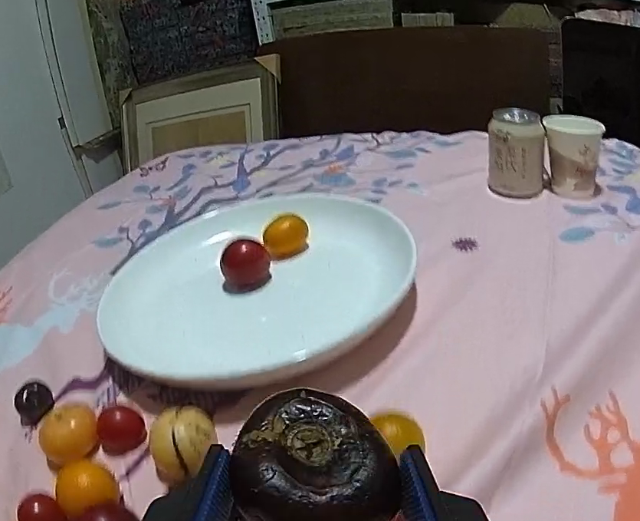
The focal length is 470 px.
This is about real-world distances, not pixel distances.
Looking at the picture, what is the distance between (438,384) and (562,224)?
10.17 inches

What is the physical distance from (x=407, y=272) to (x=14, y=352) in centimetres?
35.4

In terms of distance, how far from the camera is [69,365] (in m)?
0.344

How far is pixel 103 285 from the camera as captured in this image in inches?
18.05

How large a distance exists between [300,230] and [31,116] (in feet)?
4.640

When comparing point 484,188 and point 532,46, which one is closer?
point 484,188

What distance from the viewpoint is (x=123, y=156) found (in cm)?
165.5

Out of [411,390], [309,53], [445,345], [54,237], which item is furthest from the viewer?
[309,53]

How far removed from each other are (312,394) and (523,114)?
18.29 inches

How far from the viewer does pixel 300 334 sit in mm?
325

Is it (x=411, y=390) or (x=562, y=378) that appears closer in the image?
(x=562, y=378)

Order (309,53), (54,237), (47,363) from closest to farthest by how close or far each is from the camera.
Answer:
(47,363) < (54,237) < (309,53)

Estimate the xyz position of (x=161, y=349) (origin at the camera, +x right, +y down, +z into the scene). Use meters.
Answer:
(-0.118, 0.064, 0.334)

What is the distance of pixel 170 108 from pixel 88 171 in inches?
15.25

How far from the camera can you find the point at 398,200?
517 millimetres

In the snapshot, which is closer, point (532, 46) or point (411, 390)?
point (411, 390)

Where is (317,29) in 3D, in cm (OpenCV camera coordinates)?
(-0.6, -74.9, 139.7)

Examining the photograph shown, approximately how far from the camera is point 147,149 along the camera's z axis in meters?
1.630

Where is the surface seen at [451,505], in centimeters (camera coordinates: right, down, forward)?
(2.7, 4.8, 8.3)

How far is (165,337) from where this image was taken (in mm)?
347

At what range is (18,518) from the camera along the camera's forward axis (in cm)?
19.4

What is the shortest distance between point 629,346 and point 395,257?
0.188 metres

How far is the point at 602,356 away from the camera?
0.256 metres
